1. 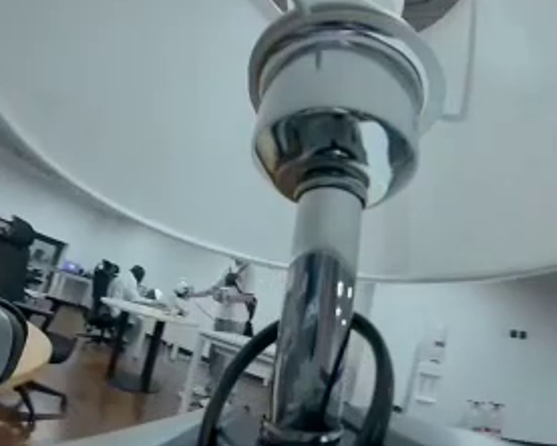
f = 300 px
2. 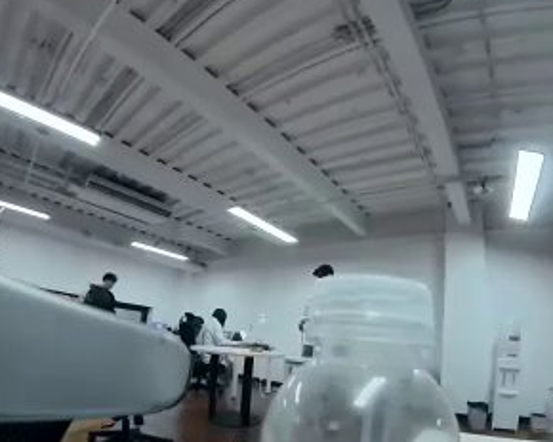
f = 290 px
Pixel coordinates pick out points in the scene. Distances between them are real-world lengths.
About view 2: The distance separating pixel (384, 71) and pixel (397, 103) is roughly 0.35 m.
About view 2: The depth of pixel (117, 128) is 3.31 m.
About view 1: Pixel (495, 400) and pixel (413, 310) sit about 1.43 m from each other.
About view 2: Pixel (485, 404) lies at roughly 2.09 m from the camera.
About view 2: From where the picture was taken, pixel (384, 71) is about 2.10 m away.
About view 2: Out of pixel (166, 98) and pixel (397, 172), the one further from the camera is pixel (397, 172).
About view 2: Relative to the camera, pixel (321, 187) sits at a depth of 3.54 m.
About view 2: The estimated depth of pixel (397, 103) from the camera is 2.34 m.
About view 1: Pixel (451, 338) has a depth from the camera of 3.02 m.
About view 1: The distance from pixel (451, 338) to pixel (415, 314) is 0.51 m.
